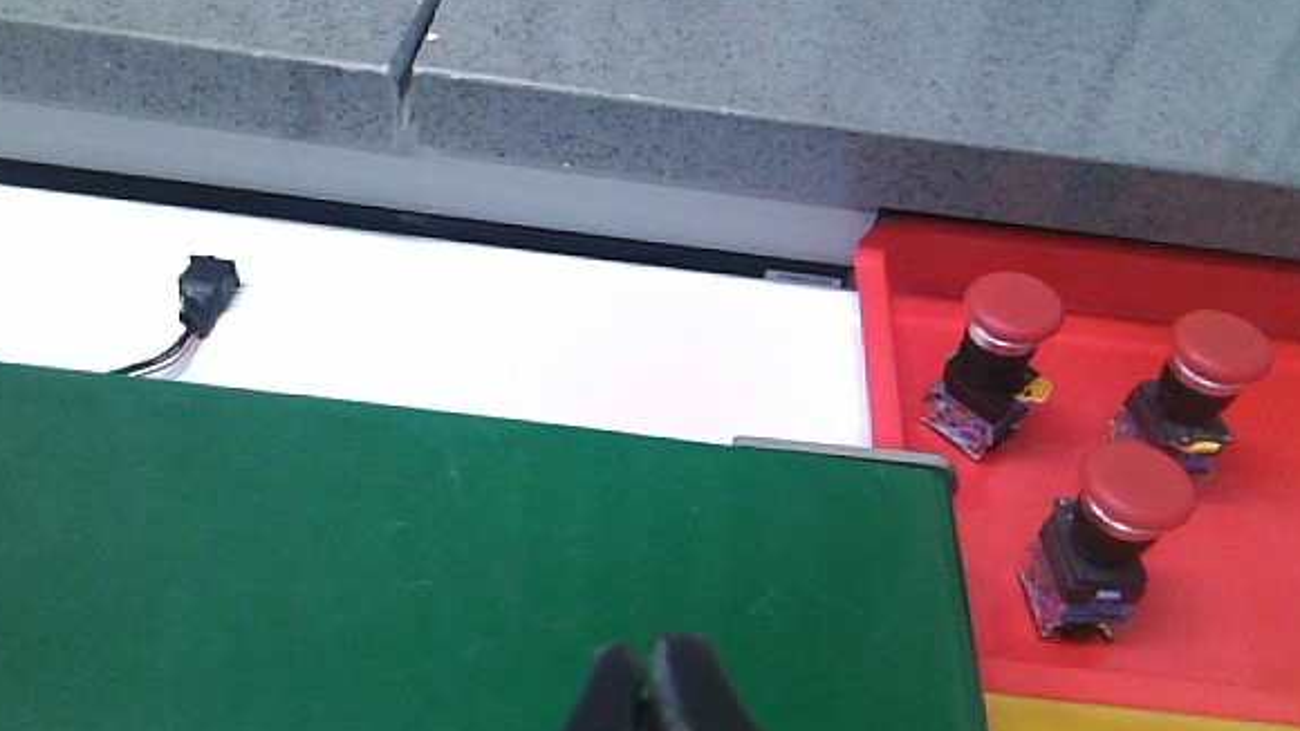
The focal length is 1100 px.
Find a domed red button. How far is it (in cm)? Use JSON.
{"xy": [1014, 308], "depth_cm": 42.8}
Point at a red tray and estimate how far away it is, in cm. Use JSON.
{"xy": [1247, 631], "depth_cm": 42.7}
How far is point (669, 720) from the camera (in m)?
0.093
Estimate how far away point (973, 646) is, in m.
0.340
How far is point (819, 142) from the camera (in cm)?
48.0
